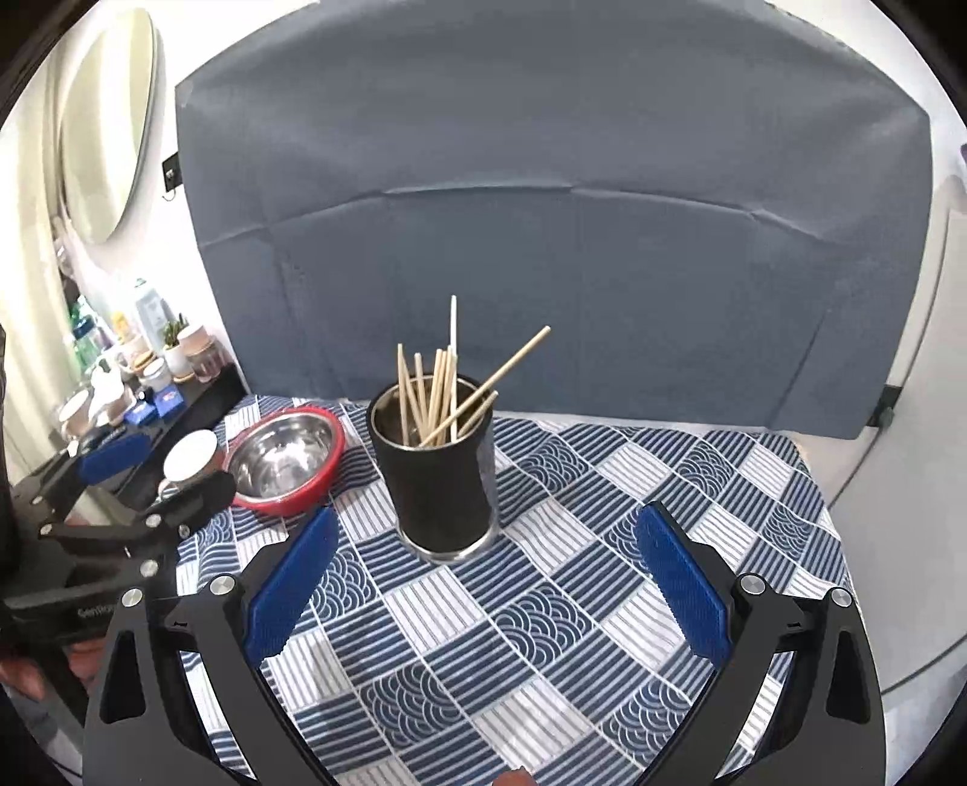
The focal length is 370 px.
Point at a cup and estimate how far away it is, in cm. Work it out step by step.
Position in the image: (441, 490)
Edges: (383, 475), (494, 468)
Apparent span = √((494 − 383)² + (475 − 468)²) = 111 px
True span ≈ 9.9 cm
Depth = focal length × true span ÷ apparent span = 370 × 9.9 ÷ 111 = 33.0 cm
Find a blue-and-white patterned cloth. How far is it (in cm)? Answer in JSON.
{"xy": [545, 656], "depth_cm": 27.6}
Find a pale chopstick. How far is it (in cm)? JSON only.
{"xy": [475, 396], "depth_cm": 31.9}
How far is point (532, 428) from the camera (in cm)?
52.0
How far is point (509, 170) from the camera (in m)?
0.333
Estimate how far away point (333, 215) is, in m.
0.393
